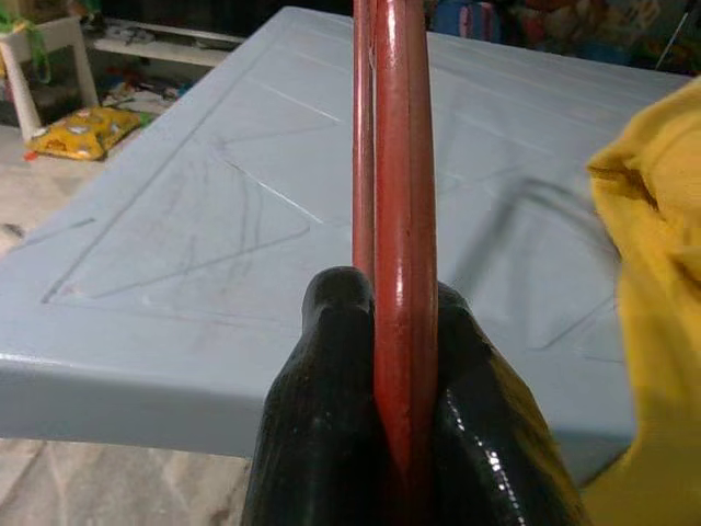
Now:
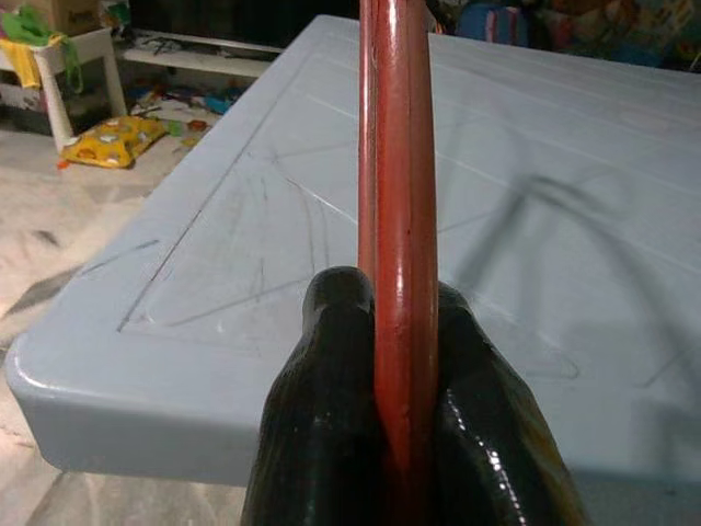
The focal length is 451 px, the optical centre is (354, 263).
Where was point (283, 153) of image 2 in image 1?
[229, 140]
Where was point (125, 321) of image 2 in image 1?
[52, 293]
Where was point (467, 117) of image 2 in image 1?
hidden
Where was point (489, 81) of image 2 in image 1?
[447, 73]
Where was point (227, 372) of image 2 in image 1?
[145, 337]
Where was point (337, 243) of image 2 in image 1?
[270, 223]
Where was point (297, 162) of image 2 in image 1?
[242, 148]
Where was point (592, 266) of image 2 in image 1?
[513, 245]
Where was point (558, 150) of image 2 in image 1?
[502, 139]
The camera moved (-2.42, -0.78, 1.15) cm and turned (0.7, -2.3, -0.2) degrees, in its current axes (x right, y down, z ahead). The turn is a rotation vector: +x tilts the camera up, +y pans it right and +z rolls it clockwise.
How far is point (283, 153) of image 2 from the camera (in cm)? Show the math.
In image 1: (229, 140)
Lens distortion: small
Without the rotation = (229, 140) rotated by (-0.7, 2.3, 0.2) degrees = (249, 147)
Shift in x = 249 - 283 = -34 px
Pixels from centre = 249 - 354 = -105 px
Depth = (focal length · move right - pixels from centre · move ahead) / shift = (451 · (-2.42) - (-105) · 1.15) / (-34) = (-1091.42 - (-120.75)) / (-34) = -970.67 / (-34) = 28.5 cm
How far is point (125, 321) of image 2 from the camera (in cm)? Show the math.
In image 1: (52, 293)
Lens distortion: small
Without the rotation = (52, 293) rotated by (-0.7, 2.3, 0.2) degrees = (77, 297)
Shift in x = 77 - 125 = -48 px
Pixels from centre = 77 - 354 = -277 px
Depth = (focal length · move right - pixels from centre · move ahead) / shift = (451 · (-2.42) - (-277) · 1.15) / (-48) = (-1091.42 - (-318.55)) / (-48) = -772.87 / (-48) = 16.1 cm
